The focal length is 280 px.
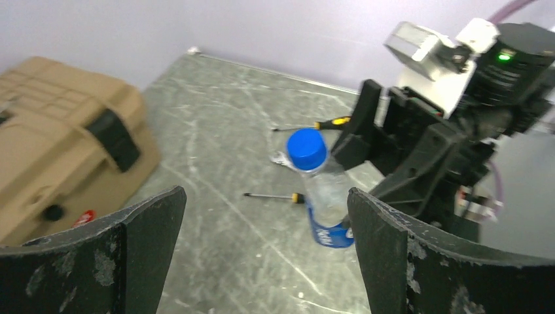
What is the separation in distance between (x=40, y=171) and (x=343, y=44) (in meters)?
0.67

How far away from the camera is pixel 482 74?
0.25m

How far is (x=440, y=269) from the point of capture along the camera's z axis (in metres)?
0.07

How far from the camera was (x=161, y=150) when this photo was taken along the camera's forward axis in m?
0.64

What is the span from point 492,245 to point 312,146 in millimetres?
475

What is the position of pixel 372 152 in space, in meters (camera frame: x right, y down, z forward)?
(0.108, -0.008, 0.318)

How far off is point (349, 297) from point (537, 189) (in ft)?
1.47

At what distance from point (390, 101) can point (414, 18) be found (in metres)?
0.44

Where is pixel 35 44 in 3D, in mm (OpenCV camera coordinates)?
(-440, -209, 508)

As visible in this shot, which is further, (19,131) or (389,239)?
(19,131)

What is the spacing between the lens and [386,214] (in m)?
0.10

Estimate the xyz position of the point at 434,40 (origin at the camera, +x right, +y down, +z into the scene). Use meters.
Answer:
(0.118, -0.088, 0.208)

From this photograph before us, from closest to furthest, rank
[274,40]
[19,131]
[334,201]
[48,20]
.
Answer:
[334,201], [19,131], [48,20], [274,40]

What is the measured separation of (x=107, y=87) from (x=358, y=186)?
0.48 meters

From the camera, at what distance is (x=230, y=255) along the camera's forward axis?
49.1 centimetres

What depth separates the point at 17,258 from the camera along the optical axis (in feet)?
0.18

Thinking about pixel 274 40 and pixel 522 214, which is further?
pixel 274 40

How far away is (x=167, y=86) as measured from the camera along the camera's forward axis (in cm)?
77.8

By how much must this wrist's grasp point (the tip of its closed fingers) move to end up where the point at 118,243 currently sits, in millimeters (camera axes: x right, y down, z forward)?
(-43, 9, -62)

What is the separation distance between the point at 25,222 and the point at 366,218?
423 mm

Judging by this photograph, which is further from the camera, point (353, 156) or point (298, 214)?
point (298, 214)

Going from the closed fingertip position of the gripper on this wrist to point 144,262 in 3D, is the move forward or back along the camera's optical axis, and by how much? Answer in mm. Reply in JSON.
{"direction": "back", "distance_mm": 45}

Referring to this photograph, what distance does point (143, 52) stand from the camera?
734 mm

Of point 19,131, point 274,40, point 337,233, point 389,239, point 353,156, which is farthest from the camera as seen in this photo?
point 274,40

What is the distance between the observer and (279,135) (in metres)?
0.66

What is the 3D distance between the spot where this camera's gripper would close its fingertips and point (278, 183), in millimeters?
431

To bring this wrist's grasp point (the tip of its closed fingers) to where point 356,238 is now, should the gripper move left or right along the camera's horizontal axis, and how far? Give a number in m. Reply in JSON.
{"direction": "right", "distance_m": 0.044}
